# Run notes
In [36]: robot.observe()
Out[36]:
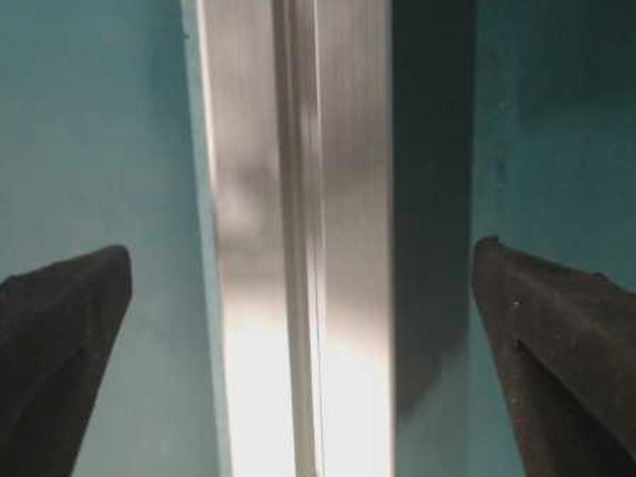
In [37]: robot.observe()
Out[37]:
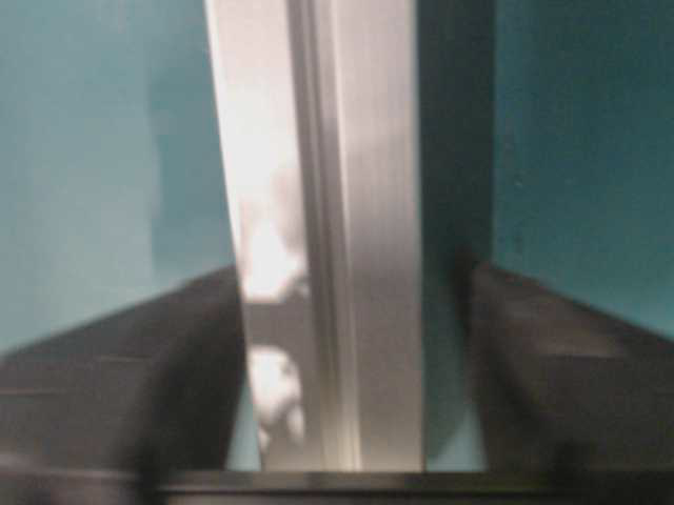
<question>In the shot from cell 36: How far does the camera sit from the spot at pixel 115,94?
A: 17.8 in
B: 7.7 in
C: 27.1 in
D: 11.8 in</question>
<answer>B</answer>
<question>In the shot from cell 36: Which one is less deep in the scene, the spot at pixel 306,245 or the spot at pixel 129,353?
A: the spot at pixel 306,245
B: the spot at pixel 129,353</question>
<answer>A</answer>
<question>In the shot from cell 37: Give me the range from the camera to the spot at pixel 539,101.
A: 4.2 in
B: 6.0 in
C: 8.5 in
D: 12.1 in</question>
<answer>B</answer>
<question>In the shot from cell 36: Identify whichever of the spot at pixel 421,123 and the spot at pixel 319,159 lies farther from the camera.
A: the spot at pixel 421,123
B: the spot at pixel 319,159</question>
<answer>A</answer>
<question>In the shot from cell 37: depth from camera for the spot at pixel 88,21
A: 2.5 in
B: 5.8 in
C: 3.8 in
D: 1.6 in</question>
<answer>B</answer>
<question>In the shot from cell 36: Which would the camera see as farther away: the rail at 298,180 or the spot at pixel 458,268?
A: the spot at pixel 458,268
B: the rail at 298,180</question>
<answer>A</answer>
